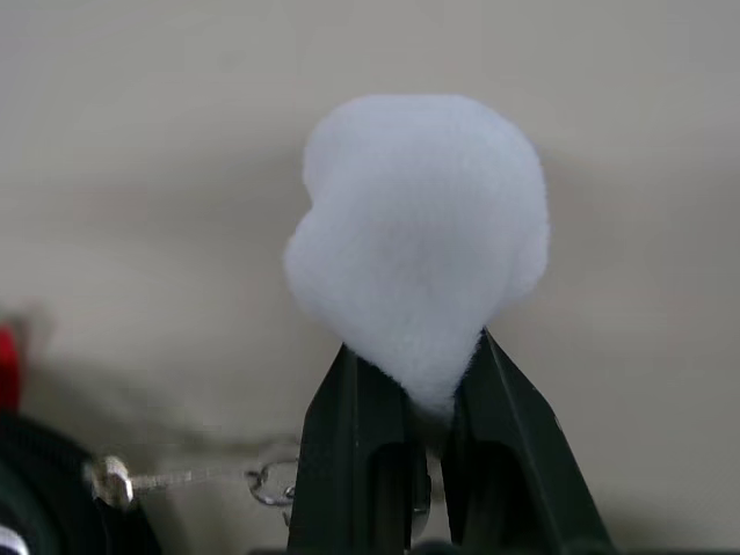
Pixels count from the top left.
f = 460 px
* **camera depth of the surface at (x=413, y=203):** 2.6 inches.
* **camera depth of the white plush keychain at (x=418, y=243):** 2.6 inches.
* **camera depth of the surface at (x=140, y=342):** 5.0 inches.
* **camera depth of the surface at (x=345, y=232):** 2.6 inches.
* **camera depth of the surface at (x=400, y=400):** 2.4 inches.
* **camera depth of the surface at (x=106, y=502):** 4.0 inches.
